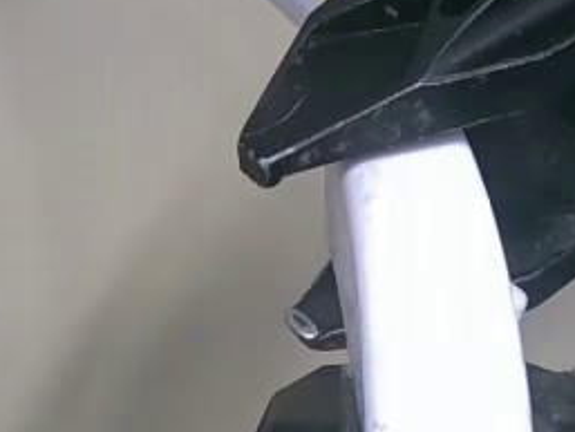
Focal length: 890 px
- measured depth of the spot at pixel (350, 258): 87 mm.
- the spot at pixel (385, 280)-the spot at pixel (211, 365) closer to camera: The spot at pixel (385, 280).
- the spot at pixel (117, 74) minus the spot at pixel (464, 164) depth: 192 mm.
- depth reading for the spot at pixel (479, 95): 89 mm.
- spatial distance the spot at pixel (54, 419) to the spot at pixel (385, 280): 128 mm.
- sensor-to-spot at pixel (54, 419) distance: 190 mm.
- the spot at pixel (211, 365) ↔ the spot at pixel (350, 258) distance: 132 mm.
